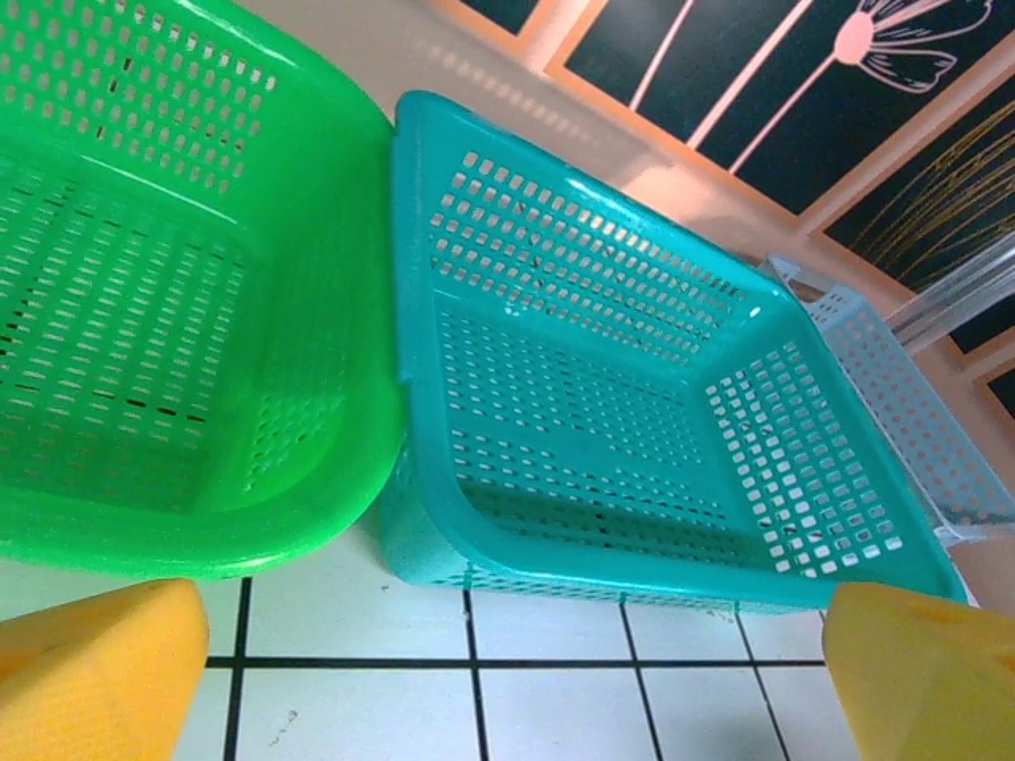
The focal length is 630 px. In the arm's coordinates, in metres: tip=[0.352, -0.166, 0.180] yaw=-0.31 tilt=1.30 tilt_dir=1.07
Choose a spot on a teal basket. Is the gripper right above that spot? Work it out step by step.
Teal basket: pixel (639, 427)
Spot straight below the gripper: below the picture
Error right in the picture ~ 0.218 m
Error up in the picture ~ 0.254 m
Picture right, in the arm's axes = (cos(yaw), sin(yaw)) = (cos(-0.31), sin(-0.31)) = (0.952, -0.305)
Picture up, in the arm's axes = (-sin(yaw), cos(yaw)) = (0.305, 0.952)
Move = error right * picture right + error up * picture up = 0.218 * (0.952, -0.305) + 0.254 * (0.305, 0.952) = (0.285, 0.175) m
Target = tip + move = (0.352, -0.166) + (0.285, 0.175) = (0.637, 0.009) m
Distance to move = sqrt(0.285**2 + 0.175**2) = 0.334 m
Lined up (within 0.02 m)? 0.334 >= 0.02, so no
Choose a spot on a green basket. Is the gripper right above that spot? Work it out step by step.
Green basket: pixel (202, 408)
Spot straight below the gripper: below the picture
Error right in the picture ~ -0.050 m
Error up in the picture ~ 0.138 m
Picture right, in the arm's axes = (cos(yaw), sin(yaw)) = (cos(-0.31), sin(-0.31)) = (0.952, -0.305)
Picture up, in the arm's axes = (-sin(yaw), cos(yaw)) = (0.305, 0.952)
Move = error right * picture right + error up * picture up = -0.050 * (0.952, -0.305) + 0.138 * (0.305, 0.952) = (-0.006, 0.147) m
Target = tip + move = (0.352, -0.166) + (-0.006, 0.147) = (0.346, -0.019) m
Distance to move = sqrt((-0.006)**2 + 0.147**2) = 0.147 m
Lined up (within 0.02 m)? 0.147 >= 0.02, so no
